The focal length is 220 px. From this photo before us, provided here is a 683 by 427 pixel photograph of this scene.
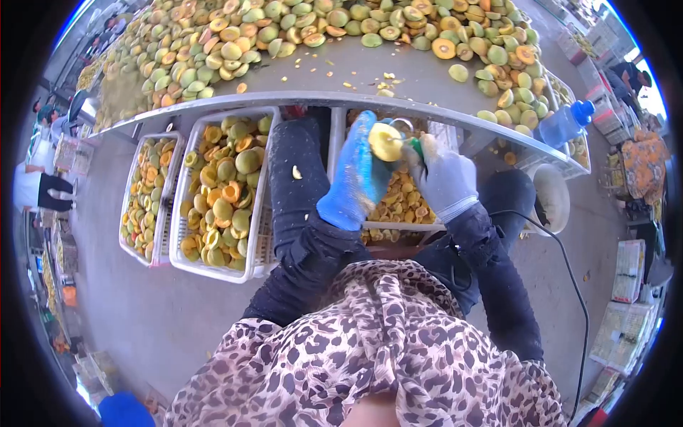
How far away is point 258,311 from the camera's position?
259mm

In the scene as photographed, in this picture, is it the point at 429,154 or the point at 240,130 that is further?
the point at 240,130

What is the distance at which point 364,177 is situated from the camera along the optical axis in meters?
0.26

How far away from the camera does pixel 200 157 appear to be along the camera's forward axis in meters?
0.61

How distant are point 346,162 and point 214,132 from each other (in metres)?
0.60

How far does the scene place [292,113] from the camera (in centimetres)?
77.6

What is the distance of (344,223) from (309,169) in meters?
0.21

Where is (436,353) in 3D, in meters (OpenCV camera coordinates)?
(0.079, 0.126, 0.150)

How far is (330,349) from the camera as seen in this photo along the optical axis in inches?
6.31

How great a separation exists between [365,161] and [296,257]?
14.4cm

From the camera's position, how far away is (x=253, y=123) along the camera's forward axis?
610 mm

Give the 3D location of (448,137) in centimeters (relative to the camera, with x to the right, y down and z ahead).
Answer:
(28.6, -20.5, 54.6)

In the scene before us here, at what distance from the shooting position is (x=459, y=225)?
0.25 meters

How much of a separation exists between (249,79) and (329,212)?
495mm

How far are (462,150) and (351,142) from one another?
486 millimetres

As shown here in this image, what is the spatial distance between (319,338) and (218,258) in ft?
1.72

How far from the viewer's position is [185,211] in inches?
22.65

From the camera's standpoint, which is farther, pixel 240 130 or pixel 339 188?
pixel 240 130

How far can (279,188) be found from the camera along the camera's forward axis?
0.42 m

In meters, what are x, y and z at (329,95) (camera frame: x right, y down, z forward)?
(-0.034, -0.228, 0.389)
